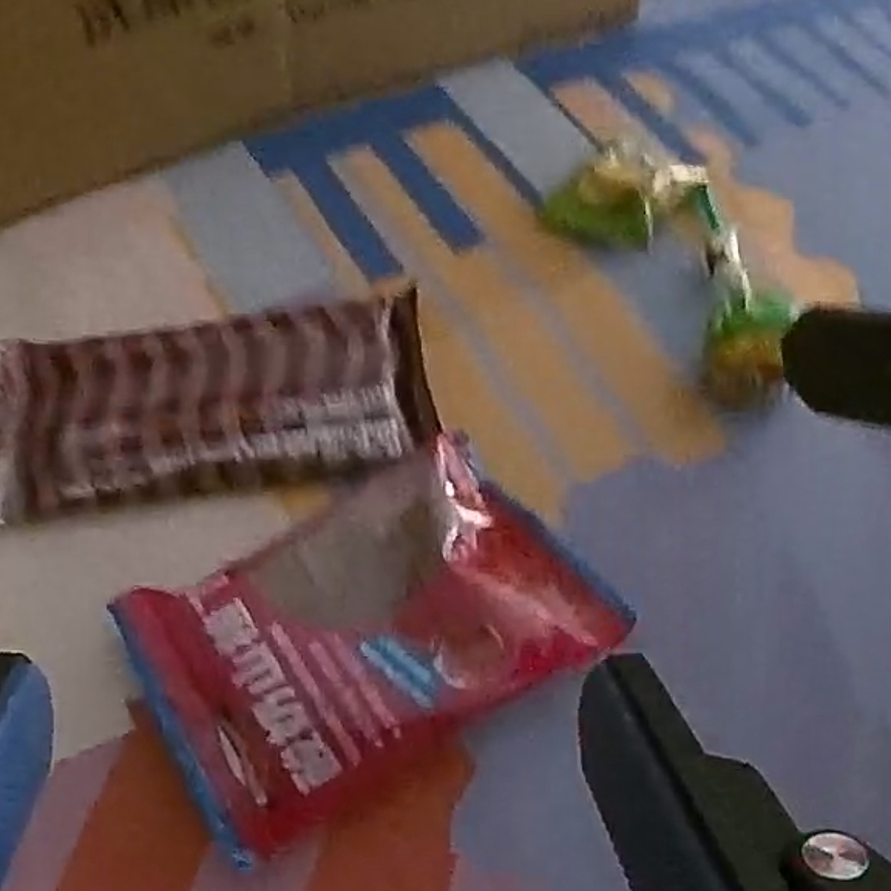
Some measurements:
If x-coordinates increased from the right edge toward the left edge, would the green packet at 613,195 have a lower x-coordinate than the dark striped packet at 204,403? yes
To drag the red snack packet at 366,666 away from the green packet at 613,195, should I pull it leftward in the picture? yes
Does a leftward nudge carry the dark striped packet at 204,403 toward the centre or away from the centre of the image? away from the centre
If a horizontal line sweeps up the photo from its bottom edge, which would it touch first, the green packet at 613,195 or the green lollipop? the green lollipop
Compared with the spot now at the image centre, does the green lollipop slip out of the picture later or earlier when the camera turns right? later
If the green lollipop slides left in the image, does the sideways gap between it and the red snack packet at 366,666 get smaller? yes
